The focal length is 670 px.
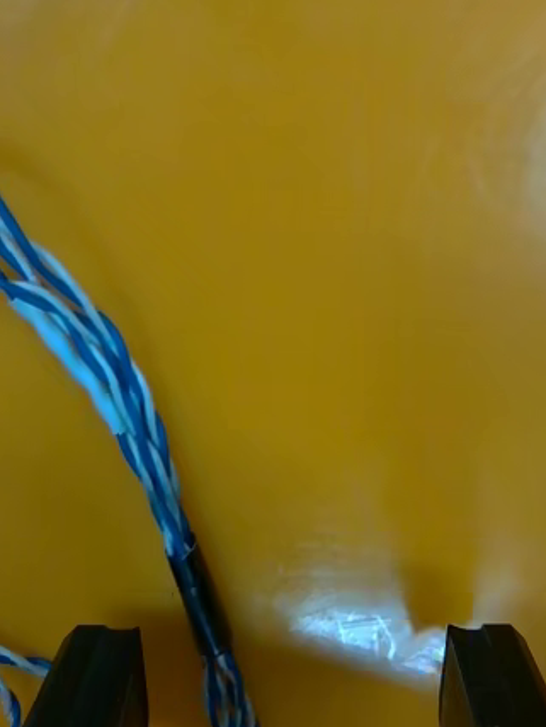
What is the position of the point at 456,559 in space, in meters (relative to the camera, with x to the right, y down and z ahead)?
(0.029, 0.031, 0.108)

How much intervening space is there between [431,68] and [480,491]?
0.204 feet

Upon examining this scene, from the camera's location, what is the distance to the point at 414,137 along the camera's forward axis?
0.280 feet

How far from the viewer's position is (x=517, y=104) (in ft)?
0.276

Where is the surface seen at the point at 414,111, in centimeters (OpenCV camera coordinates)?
(1.8, -3.3, 8.4)

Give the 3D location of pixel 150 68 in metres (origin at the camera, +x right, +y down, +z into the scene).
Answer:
(-0.015, -0.037, 0.082)

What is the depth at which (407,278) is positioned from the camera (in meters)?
0.092

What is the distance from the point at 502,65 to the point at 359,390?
4.8 centimetres

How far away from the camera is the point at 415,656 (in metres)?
0.114

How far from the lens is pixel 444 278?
0.302ft

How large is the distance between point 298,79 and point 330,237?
0.068ft

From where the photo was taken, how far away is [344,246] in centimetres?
9.0

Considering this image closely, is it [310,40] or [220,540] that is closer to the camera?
[310,40]

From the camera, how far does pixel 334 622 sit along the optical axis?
0.366 ft

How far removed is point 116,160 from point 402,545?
0.234 ft

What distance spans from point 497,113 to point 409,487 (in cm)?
5.5

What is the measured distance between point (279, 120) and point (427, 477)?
0.185ft

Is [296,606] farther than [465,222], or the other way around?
[296,606]

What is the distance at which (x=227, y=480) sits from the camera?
0.335 ft

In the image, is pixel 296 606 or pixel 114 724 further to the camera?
pixel 296 606

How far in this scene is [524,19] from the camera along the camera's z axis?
8.0 cm
